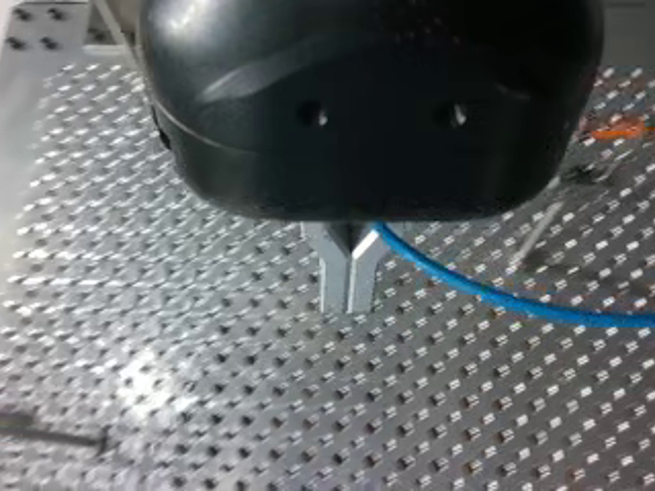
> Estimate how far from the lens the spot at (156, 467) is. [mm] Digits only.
388
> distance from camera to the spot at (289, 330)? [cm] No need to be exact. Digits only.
42
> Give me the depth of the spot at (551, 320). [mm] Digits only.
412
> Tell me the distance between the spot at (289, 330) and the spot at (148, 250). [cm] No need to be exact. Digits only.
12
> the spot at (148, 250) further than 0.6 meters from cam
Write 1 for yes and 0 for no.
0
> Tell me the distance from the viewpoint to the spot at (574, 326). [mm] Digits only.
410
